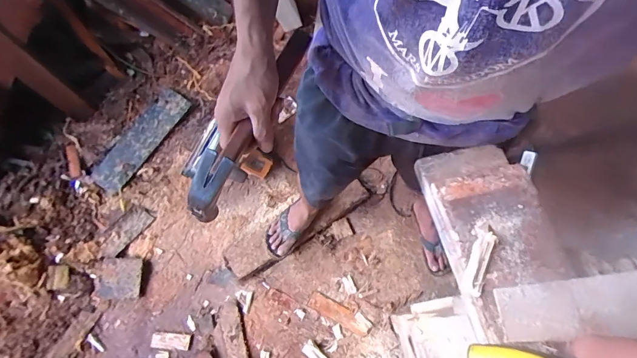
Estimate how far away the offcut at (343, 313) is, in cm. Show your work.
Endpoints: (310, 297), (370, 330)
Real size ≈ 21.6 cm
Size in pixels = sqrt((370 - 310)^2 + (330 - 297)^2) = 68 px
Focal length ≈ 360 px
Depth = focal length * real size / size in pixels = 360 * 21.6 / 68 = 114.4 cm
